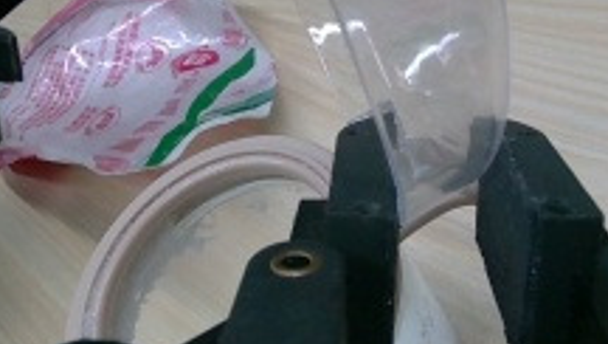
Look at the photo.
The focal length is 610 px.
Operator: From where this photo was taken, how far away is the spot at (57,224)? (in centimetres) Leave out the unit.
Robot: 33.3
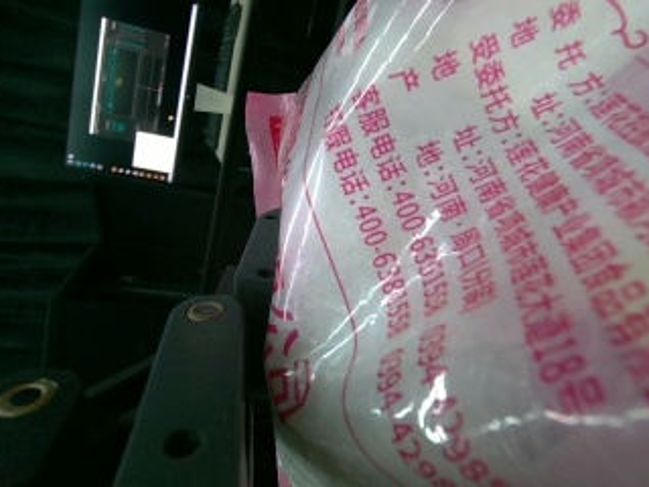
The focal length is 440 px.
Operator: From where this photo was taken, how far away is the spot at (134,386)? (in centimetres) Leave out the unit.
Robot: 7.2
